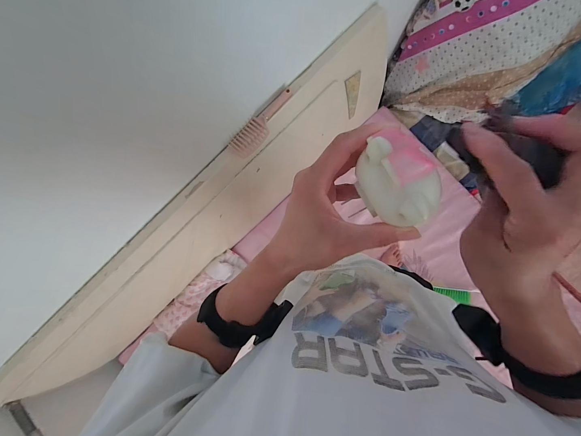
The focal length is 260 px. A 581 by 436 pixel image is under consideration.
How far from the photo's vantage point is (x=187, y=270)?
3.316ft

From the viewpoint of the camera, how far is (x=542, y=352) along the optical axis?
0.720ft

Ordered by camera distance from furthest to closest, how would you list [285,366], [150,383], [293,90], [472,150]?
[293,90] > [150,383] > [285,366] > [472,150]

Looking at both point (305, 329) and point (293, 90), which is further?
point (293, 90)

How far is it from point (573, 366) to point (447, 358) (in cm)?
9.2

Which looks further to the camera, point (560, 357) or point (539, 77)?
point (539, 77)

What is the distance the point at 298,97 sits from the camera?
0.801 metres

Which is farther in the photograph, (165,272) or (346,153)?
(165,272)

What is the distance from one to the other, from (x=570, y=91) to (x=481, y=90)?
33.1cm

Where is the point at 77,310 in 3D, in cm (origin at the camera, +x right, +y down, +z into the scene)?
(-67.6, 29.4, 84.1)

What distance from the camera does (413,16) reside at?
3.497 ft

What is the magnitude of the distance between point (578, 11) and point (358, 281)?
3.939 feet

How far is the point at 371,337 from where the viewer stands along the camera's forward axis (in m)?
0.257

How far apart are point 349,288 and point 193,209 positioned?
657 mm

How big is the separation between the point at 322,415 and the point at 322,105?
89.4 centimetres

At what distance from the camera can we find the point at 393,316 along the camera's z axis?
30.8 centimetres

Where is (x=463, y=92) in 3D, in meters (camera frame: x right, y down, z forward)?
(0.715, -0.518, 1.093)

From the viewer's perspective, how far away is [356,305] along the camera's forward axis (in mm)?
308

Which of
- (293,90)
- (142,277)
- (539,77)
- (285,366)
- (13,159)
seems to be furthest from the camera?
(539,77)

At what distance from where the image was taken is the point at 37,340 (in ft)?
2.894

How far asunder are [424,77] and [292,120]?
2.310 feet

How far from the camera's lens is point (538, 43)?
87.9cm

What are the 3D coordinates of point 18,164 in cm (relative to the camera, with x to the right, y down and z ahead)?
(-54.6, -10.8, 53.3)
